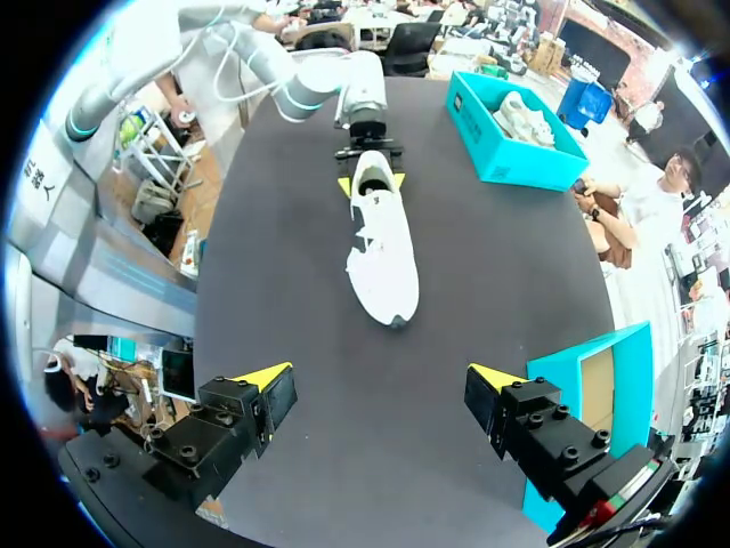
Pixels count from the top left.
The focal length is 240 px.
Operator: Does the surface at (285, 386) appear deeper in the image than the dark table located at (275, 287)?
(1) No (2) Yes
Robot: 1
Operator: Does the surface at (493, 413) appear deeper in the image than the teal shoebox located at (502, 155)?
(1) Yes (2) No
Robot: 2
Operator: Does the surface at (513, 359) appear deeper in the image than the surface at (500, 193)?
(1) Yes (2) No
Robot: 2
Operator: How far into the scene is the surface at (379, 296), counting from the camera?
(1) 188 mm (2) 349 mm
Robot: 2
